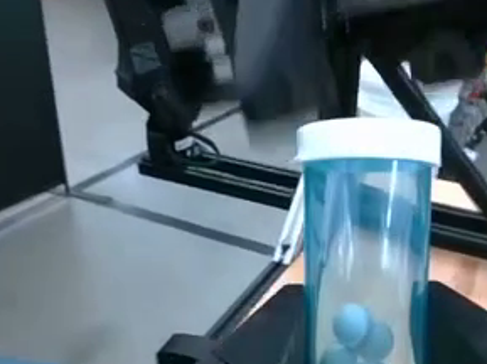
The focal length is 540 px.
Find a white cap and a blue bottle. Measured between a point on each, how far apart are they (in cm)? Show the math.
White cap: at (334, 139), depth ≈ 9.0 cm
Blue bottle: at (373, 157), depth ≈ 8.9 cm
Offset across the image ≈ 0.7 cm
Depth offset = 9.0 - 8.9 = 0.1 cm
Straight-line distance = √(offset across the image² + depth offset²) = √(0.7² + 0.1²) = 0.7 cm
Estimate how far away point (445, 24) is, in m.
0.157
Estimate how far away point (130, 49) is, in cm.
66.1
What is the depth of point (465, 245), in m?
0.600
